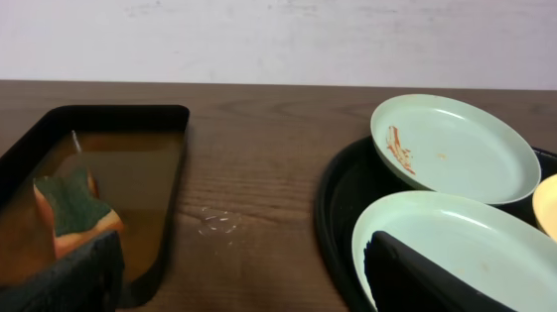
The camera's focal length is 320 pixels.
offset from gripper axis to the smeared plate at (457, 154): 26.0 centimeters right, then 12.2 centimeters down.
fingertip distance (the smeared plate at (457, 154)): 39.5 centimeters.
